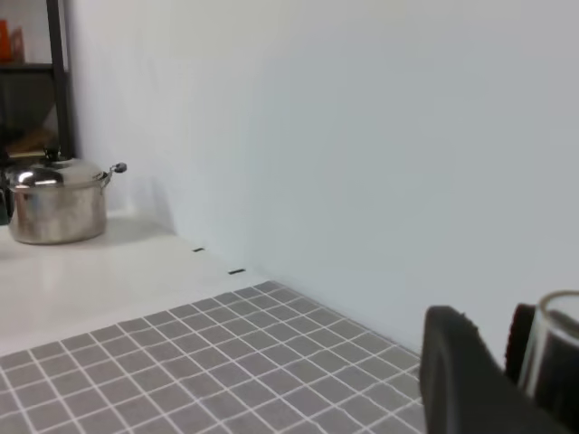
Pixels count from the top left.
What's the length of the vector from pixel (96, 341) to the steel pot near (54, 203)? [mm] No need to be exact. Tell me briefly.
Around 493 millimetres, point to point.

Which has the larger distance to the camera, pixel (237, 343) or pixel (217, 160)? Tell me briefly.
pixel (217, 160)

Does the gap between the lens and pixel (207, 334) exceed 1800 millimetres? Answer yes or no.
no

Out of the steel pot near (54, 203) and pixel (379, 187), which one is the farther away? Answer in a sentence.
The steel pot near (54, 203) lies farther out.

